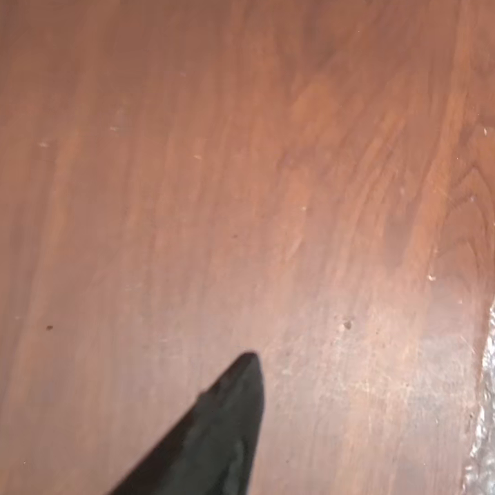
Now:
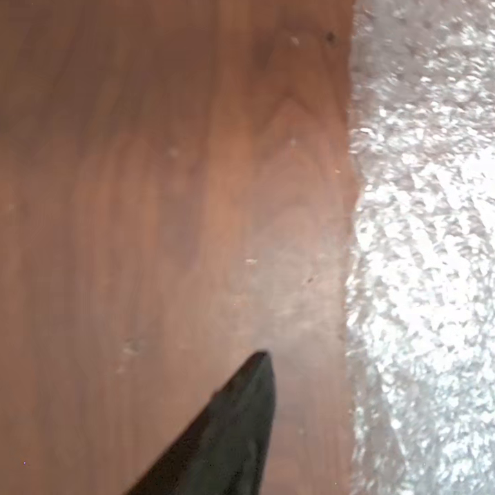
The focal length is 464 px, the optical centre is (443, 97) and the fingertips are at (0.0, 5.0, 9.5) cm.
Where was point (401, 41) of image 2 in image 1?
out of view
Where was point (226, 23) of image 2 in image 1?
[449, 113]
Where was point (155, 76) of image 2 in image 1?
[402, 139]
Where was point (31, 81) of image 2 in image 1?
[336, 129]
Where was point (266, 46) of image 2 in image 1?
[468, 132]
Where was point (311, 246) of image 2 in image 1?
[469, 276]
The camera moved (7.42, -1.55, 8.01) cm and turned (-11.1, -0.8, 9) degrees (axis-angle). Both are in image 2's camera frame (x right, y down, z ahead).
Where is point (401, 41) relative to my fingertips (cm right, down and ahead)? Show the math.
Same point in image 1: out of view, so can't triangulate
Depth ≈ 16.6 cm
Right of the camera = (x - centre x) × depth / focal length = (401 - 443) × 16.6 / 464 = -1.5 cm
Down from the camera = (y - centre y) × depth / focal length = (41 - 97) × 16.6 / 464 = -2.0 cm
Offset = (right, down, depth) - fingertips = (-1.5, -2.0, 16.6) - (0.0, 5.0, 9.5) = (-1.5, -7.0, 7.1) cm
Between the fingers? no
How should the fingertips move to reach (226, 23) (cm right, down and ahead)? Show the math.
Same point in image 1: (449, 113)
Lens distortion: small
With the camera's turn undone = (449, 113) rotated by (11.1, 0.8, -9) degrees = (451, 21)
Shift in x = 451 - 226 = 225 px
Pixels from centre = 451 - 443 = 8 px
Depth = (focal length × move right - pixels from centre × move ahead) / shift = (464 × 7.42 - 8 × 8.01) / 225 = (3442.88 - 64.08) / 225 = 3378.8 / 225 = 15.0 cm
Right of the camera = (x - centre x) × depth / focal length = (226 - 443) × 15.0 / 464 = -7.0 cm
Down from the camera = (y - centre y) × depth / focal length = (23 - 97) × 15.0 / 464 = -2.4 cm
Offset = (right, down, depth) - fingertips = (-7.0, -2.4, 15.0) - (0.0, 5.0, 9.5) = (-7.0, -7.4, 5.5) cm
Between the fingers? no
